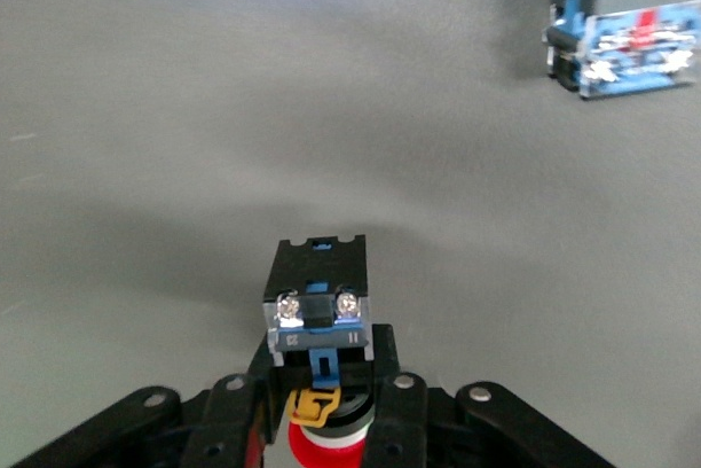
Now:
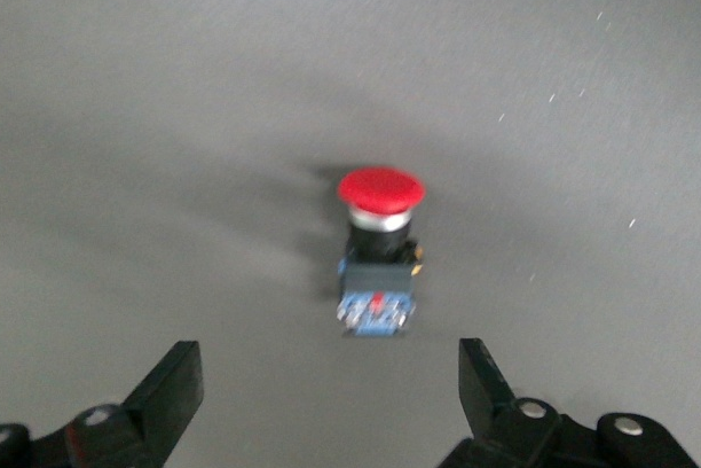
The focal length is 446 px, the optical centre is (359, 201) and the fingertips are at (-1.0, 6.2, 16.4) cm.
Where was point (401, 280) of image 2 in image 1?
out of view
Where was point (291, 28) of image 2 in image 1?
out of view
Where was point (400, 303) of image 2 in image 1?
[684, 27]
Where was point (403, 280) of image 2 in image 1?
out of view
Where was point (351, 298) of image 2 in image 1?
[599, 32]
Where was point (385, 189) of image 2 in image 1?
out of view
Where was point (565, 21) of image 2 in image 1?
out of view
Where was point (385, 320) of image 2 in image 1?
[656, 65]
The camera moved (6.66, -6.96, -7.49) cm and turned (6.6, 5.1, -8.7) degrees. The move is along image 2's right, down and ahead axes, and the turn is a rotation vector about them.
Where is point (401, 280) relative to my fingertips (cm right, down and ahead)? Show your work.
Same point in image 1: out of view, so can't triangulate
Depth by eye ≈ 20.8 cm
Right of the camera = (x - centre x) × depth / focal length = (401 - 359) × 20.8 / 446 = 2.0 cm
Down from the camera = (y - centre y) × depth / focal length = (280 - 201) × 20.8 / 446 = 3.7 cm
From the fingertips = (right, down, depth) - fingertips = (2.0, 3.7, 20.8) - (-1.0, 6.2, 16.4) = (3.0, -2.5, 4.4) cm
Between the fingers? no
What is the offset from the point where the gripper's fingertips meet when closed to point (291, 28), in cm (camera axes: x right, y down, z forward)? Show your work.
Same point in image 1: out of view, so can't triangulate
Depth by eye ≈ 19.6 cm
Right of the camera = (x - centre x) × depth / focal length = (291 - 359) × 19.6 / 446 = -3.0 cm
Down from the camera = (y - centre y) × depth / focal length = (28 - 201) × 19.6 / 446 = -7.6 cm
From the fingertips = (right, down, depth) - fingertips = (-3.0, -7.6, 19.6) - (-1.0, 6.2, 16.4) = (-2.0, -13.8, 3.2) cm
Between the fingers? no
